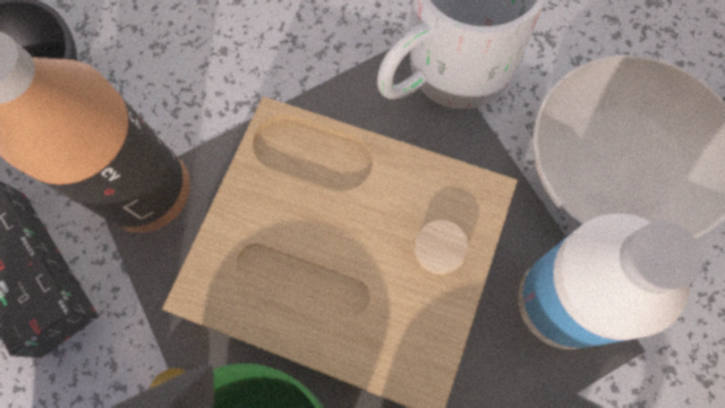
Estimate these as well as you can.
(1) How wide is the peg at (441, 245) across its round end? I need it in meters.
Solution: 0.03 m
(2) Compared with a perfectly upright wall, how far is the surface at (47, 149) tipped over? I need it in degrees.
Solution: 30 degrees
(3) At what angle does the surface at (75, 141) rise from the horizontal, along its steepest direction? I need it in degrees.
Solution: 60 degrees
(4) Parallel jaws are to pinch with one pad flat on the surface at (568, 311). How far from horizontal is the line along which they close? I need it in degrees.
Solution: 0 degrees
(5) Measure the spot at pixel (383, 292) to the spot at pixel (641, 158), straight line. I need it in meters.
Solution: 0.21 m
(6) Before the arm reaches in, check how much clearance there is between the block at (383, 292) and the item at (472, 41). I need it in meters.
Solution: 0.03 m
